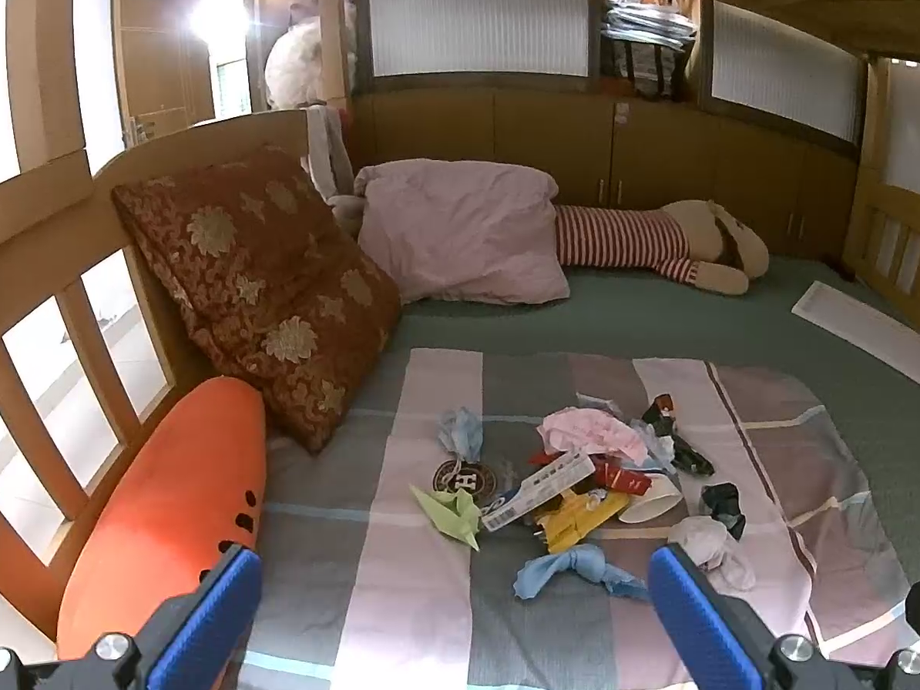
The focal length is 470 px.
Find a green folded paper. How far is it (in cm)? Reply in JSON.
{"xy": [454, 510], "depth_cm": 54.9}
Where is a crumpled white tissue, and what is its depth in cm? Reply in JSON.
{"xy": [712, 545], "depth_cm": 44.9}
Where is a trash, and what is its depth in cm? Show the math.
Pixel: (573, 476)
Edge pixels: (480, 525), (589, 457)
Size in the image = sqrt((589 - 480)^2 + (525 - 457)^2) = 128 px
Real size ≈ 14.0 cm
Depth = focal length * real size / size in the image = 470 * 14.0 / 128 = 51.4 cm
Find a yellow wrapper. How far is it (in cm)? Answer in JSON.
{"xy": [573, 526], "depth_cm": 49.3}
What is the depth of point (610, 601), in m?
0.461
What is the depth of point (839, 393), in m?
0.732
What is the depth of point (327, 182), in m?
1.147
